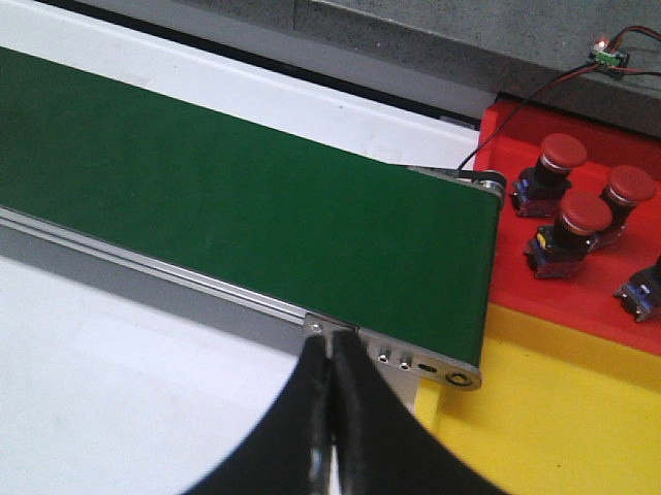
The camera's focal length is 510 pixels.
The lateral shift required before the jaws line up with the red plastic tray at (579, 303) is 8.0 inches to the right.
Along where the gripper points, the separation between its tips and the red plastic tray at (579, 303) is 11.1 inches.
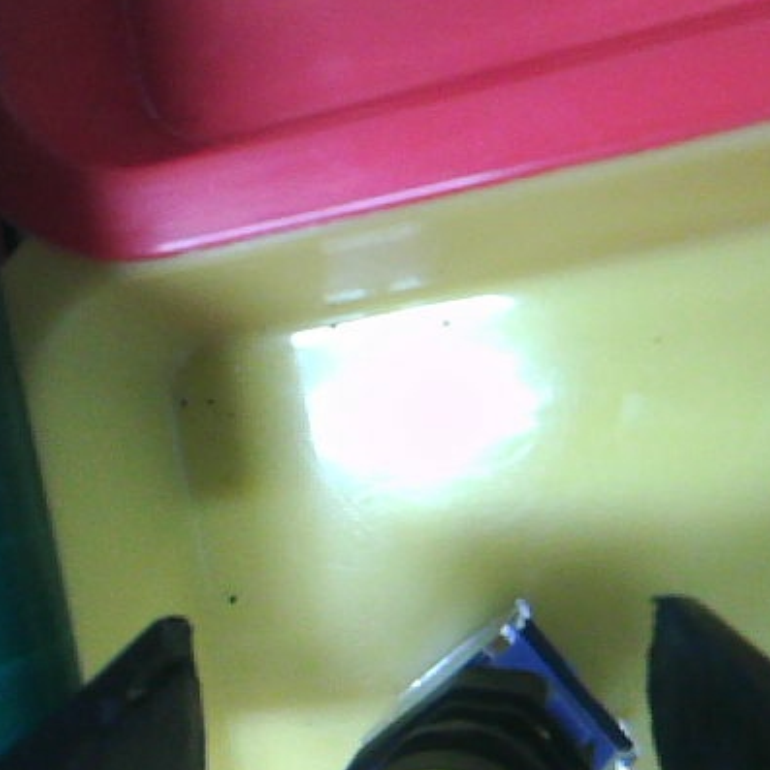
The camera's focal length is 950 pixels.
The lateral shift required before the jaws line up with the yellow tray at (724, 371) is 2.0 inches to the right.
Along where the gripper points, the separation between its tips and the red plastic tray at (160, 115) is 3.5 inches.
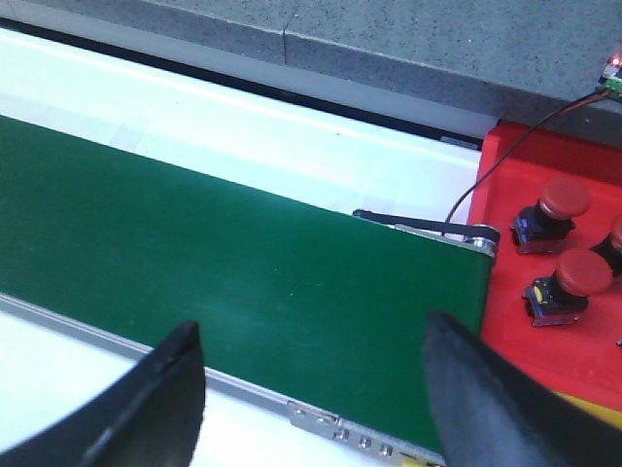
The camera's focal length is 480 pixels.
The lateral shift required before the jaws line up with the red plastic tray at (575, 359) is 8.3 inches to the right.
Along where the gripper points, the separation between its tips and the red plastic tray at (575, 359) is 9.1 inches.
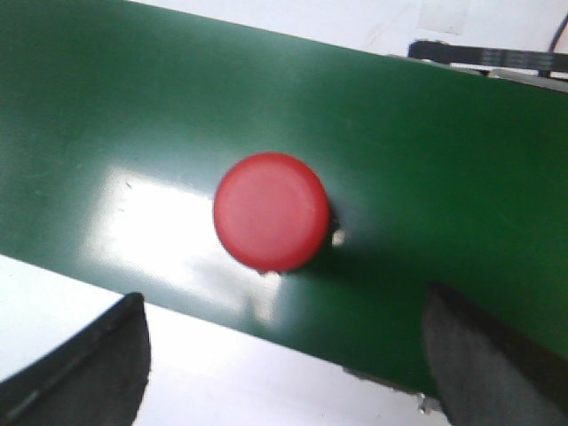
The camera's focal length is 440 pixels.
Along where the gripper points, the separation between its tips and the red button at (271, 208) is 0.8 inches.
